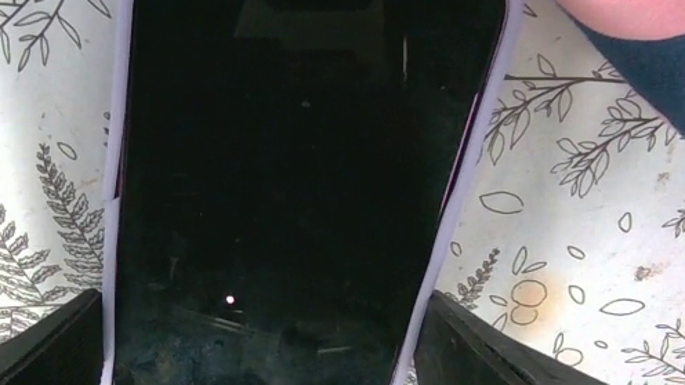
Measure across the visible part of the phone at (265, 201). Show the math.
True span: about 7.1 cm
Endpoints: (115, 177), (440, 231)
Span in pixels = sqrt((440 - 115)^2 + (231 - 177)^2) = 329 px
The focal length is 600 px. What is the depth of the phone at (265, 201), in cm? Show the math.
Distance from the camera = focal length * true span / span in pixels = 600 * 7.1 / 329 = 12.9 cm
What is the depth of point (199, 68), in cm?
11.7
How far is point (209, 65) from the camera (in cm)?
11.7
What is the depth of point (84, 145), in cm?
13.7
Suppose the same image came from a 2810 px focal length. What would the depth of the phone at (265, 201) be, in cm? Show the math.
Distance from the camera = focal length * true span / span in pixels = 2810 * 7.1 / 329 = 60.6 cm
